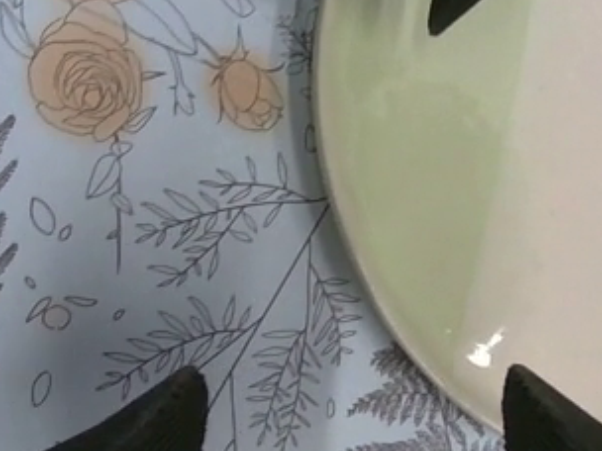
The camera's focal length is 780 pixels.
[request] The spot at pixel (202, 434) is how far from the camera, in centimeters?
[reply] 14.8 centimetres.
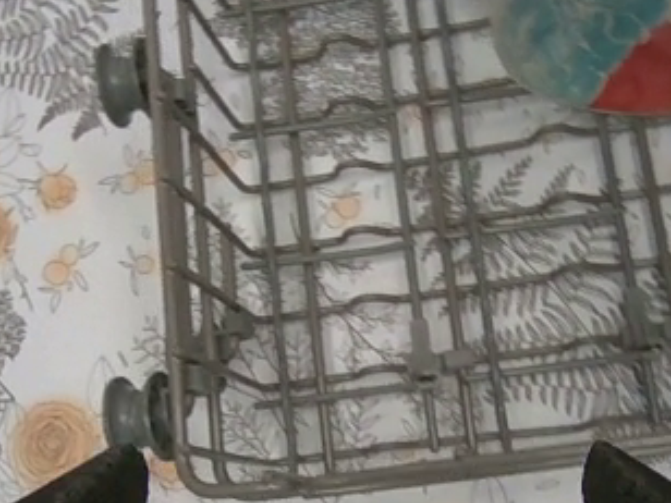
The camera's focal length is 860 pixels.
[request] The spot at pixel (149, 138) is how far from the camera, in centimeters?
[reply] 40.1 centimetres.
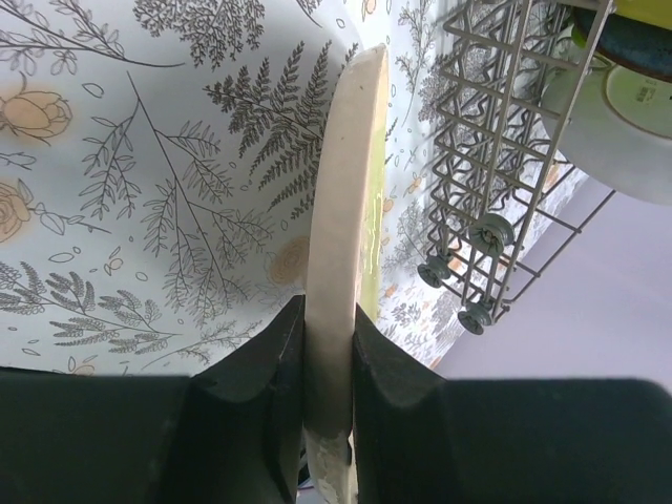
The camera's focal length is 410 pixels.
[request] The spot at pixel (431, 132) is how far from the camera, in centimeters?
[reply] 31.7 centimetres.
